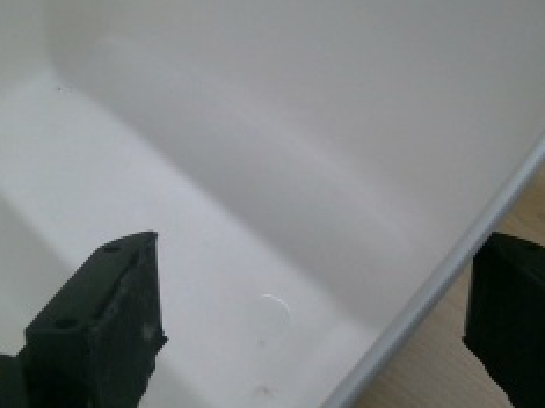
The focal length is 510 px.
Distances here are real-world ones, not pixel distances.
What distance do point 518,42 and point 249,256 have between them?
0.459 feet

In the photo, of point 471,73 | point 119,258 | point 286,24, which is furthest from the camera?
point 286,24

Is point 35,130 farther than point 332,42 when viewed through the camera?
Yes

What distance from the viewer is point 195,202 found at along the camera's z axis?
253 millimetres

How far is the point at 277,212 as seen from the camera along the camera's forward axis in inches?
9.76

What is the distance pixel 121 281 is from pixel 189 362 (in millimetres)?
145

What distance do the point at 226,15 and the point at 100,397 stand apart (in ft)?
0.739

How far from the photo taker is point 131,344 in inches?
3.12

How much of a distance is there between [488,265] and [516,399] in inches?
0.92

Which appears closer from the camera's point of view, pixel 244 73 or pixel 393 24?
pixel 393 24

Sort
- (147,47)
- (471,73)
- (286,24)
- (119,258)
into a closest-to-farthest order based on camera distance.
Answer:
(119,258) < (471,73) < (286,24) < (147,47)

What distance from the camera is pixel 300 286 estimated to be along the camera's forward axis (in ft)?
0.756

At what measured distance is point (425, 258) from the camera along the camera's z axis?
229 mm

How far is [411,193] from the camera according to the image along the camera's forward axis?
23.6cm

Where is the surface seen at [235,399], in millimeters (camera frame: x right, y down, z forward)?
(-15, 81, 204)

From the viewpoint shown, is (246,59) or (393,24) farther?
(246,59)

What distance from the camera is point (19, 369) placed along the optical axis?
62mm

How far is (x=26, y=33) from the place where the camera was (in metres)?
0.283

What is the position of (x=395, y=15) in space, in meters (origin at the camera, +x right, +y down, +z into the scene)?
(0.050, -0.076, 0.207)

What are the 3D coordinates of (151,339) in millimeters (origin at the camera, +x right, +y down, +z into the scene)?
(-22, 25, 90)

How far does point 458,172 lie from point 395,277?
0.053 meters

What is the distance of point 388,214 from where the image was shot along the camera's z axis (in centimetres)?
24.1

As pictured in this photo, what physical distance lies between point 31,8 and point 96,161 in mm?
93
